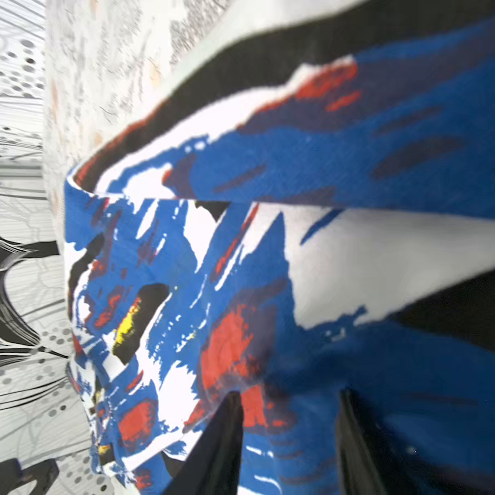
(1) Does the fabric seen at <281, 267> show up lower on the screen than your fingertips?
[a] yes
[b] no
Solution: [b] no
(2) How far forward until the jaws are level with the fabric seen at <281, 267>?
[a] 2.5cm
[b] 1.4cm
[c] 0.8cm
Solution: [a] 2.5cm
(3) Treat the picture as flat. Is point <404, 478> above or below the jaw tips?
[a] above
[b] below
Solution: [b] below
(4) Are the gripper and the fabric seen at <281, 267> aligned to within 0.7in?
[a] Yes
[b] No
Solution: [b] No
